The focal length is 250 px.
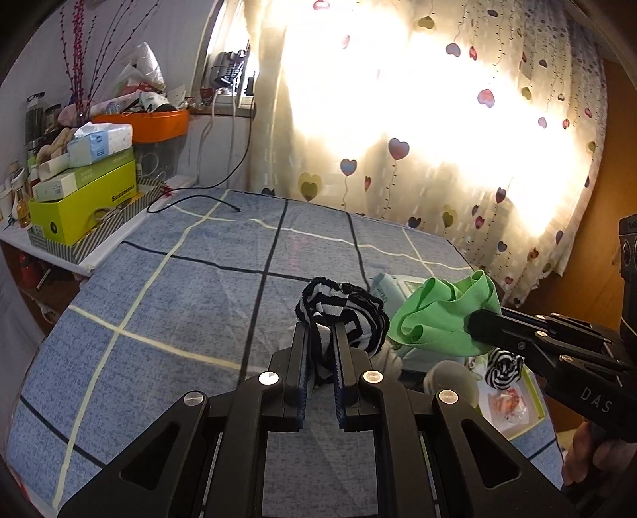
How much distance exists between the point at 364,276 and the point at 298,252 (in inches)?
4.85

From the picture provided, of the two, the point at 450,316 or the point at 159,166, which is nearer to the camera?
the point at 450,316

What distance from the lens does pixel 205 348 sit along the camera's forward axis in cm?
24.2

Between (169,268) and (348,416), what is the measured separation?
34.6 centimetres

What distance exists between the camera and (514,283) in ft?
2.703

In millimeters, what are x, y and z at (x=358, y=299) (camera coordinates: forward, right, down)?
(132, 23, 18)

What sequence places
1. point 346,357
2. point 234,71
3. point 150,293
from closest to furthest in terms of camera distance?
point 346,357, point 150,293, point 234,71

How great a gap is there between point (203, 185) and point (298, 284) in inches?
21.51

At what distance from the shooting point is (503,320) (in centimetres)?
10.8

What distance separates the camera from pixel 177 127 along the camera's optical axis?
0.503 m

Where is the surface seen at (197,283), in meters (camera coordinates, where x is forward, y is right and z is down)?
(0.314, -0.166, 0.022)

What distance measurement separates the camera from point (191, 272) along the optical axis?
32.5 centimetres

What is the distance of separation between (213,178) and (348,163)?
0.415 m

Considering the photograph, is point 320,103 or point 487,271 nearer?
point 320,103

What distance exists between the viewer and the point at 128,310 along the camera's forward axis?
9.50 inches

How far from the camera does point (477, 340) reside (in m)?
0.120

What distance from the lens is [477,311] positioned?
122 mm

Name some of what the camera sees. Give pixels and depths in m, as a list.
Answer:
- striped sock (342, 314): 0.126 m
- blue checked bedspread (167, 302): 0.273 m
- heart-print curtain (457, 159): 0.618 m
